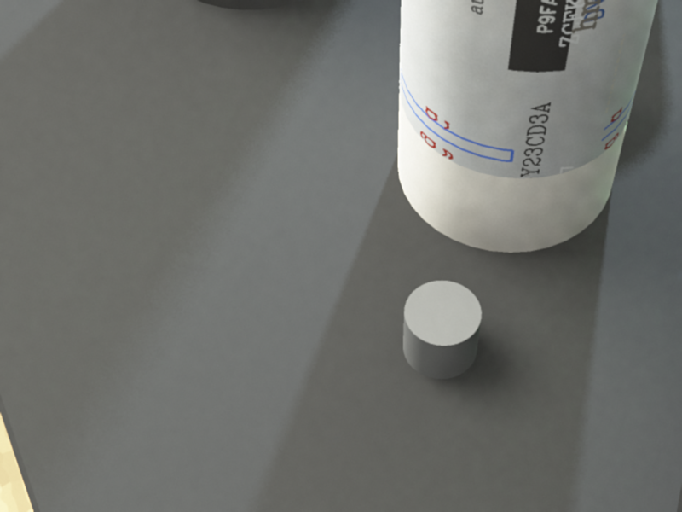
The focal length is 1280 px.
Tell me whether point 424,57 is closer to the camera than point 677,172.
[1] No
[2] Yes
2
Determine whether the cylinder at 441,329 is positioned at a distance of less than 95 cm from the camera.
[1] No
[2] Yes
2
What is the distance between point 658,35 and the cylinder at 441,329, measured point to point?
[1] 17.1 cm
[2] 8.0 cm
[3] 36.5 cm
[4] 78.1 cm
1
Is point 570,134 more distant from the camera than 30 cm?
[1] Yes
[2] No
1
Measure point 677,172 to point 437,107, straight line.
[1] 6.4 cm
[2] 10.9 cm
2
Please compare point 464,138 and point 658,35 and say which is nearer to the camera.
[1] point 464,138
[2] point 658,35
1
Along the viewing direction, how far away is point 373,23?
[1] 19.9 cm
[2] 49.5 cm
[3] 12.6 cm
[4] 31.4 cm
2
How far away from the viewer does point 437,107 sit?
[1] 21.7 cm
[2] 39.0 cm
2
